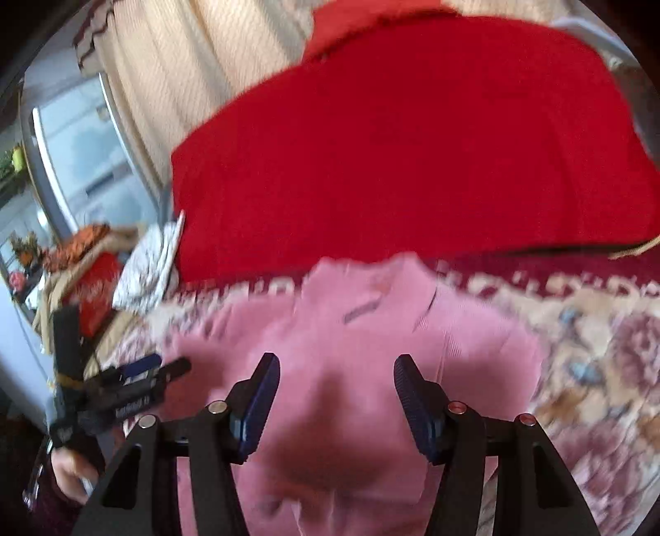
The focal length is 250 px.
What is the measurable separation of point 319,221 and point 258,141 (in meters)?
0.283

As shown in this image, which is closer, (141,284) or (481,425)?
(481,425)

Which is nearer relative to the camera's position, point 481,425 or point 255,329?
point 481,425

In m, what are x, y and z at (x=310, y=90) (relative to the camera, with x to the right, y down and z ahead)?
(-0.054, -0.438, 0.429)

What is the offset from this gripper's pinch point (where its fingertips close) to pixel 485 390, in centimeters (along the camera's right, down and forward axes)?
(9.7, 2.9, 0.5)

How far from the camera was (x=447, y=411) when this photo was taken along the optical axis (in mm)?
71

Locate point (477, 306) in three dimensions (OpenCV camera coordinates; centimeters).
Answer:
(12.7, 1.5, 20.0)

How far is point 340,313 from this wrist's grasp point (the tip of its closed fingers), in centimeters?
13.8

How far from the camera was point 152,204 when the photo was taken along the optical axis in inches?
41.01

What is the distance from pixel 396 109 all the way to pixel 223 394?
508 mm

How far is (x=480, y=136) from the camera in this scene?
0.298 metres

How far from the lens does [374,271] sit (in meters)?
0.310

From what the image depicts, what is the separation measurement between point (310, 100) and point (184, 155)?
54.7 centimetres

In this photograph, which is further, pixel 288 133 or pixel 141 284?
pixel 141 284

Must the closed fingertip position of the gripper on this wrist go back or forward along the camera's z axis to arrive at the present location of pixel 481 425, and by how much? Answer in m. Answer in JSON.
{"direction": "back", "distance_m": 0.068}

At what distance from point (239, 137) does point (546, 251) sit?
706mm

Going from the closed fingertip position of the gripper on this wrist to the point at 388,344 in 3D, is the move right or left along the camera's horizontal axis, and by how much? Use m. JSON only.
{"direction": "right", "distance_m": 0.043}

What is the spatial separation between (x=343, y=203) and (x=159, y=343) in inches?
18.66

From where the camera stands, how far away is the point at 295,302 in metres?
0.342

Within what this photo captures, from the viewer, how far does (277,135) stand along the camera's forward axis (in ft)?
1.588

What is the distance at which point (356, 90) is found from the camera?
0.384 meters

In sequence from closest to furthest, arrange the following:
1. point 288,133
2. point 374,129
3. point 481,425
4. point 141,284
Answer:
point 481,425, point 374,129, point 288,133, point 141,284

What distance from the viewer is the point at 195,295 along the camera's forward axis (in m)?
0.568

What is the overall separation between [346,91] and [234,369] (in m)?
0.527

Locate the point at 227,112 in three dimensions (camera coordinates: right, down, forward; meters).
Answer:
(-0.310, -0.515, 0.553)

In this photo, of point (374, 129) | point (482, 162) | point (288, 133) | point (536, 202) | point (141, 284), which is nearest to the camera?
point (536, 202)

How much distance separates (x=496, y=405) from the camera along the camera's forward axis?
12.4 centimetres
